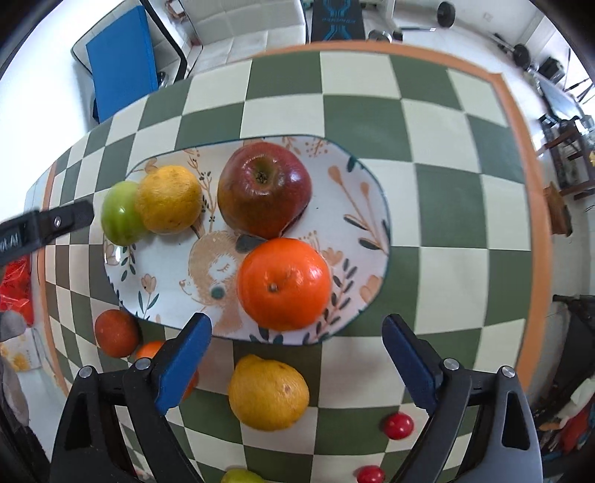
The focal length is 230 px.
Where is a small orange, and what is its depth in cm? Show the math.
Position in the image: (283, 279)
Endpoints: (237, 284), (331, 284)
Size in the image = 331 - 237 = 94 px
Real size ≈ 5.7 cm
Depth = focal length × real size / size in the image = 230 × 5.7 / 94 = 13.9 cm
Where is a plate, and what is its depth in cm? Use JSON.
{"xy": [164, 279], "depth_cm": 19.1}
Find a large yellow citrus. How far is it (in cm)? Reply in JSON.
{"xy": [269, 395], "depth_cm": 13.1}
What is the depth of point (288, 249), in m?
0.135
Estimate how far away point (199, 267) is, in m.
0.186
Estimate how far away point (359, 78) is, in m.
0.178
